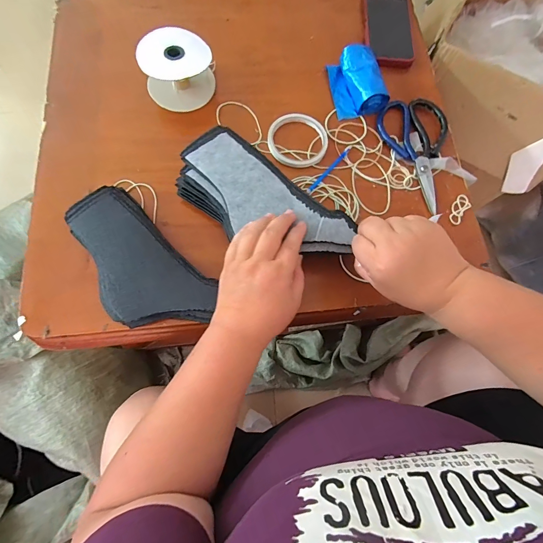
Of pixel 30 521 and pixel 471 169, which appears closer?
pixel 30 521

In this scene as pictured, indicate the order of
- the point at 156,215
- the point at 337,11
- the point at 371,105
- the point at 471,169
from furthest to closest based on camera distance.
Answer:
the point at 471,169 → the point at 337,11 → the point at 371,105 → the point at 156,215

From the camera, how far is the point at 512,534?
16.8 cm

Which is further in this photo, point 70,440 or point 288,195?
point 70,440

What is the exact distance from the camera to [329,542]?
0.17 meters

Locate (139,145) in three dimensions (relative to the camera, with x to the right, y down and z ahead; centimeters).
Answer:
(-19.2, -18.4, 45.7)

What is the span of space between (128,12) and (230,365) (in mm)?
603

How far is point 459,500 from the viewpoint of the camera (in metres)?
0.20

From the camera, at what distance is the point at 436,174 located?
47.1cm

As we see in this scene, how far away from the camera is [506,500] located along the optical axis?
0.621 ft

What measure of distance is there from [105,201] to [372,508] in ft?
1.35

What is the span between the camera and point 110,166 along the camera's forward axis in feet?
1.45

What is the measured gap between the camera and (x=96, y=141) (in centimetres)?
44.7

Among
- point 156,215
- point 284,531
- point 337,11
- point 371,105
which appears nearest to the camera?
point 284,531

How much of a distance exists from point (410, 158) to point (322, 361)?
1.436ft

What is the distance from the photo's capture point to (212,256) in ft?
1.32

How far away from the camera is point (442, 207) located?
455 millimetres

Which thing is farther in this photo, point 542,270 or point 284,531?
point 542,270

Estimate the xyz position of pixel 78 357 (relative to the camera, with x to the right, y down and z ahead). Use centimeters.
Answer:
(-35.5, 15.9, 57.4)

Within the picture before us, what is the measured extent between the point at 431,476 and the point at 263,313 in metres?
0.18

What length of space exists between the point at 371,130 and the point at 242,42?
0.26 m

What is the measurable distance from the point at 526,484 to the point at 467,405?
30.6 centimetres

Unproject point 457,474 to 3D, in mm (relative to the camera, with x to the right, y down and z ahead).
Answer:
(128, 139, 215)
